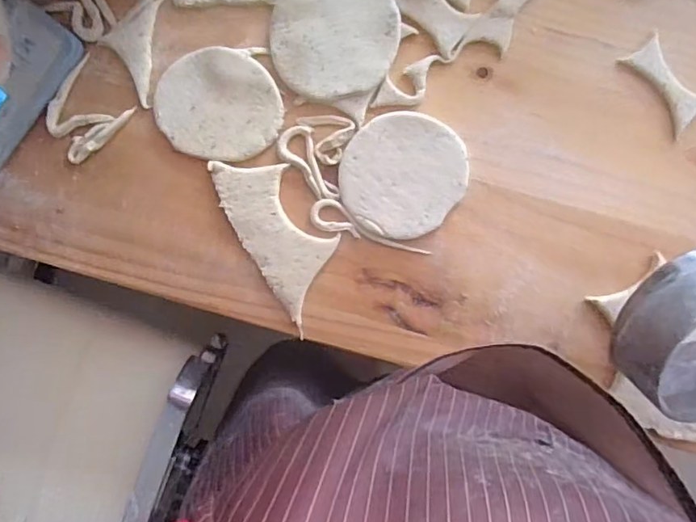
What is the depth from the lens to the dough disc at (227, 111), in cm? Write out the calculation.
Opposite edges: (153, 105), (284, 105)
Real size across the line of sight ~ 11.7 cm
Size in the image = 284 - 153 = 131 px
Focal length ~ 540 px
Depth = focal length * real size / size in the image = 540 * 11.7 / 131 = 48.2 cm
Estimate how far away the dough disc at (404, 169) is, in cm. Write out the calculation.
Opposite edges: (338, 176), (469, 176)
Real size across the line of sight ~ 11.5 cm
Size in the image = 469 - 338 = 131 px
Depth = focal length * real size / size in the image = 540 * 11.5 / 131 = 47.4 cm
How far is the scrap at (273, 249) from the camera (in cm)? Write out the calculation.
Opposite edges: (207, 163), (302, 309)
Real size across the line of sight ~ 15.5 cm
Size in the image = sqrt((302 - 207)**2 + (309 - 163)**2) = 174 px
Depth = focal length * real size / size in the image = 540 * 15.5 / 174 = 48.1 cm
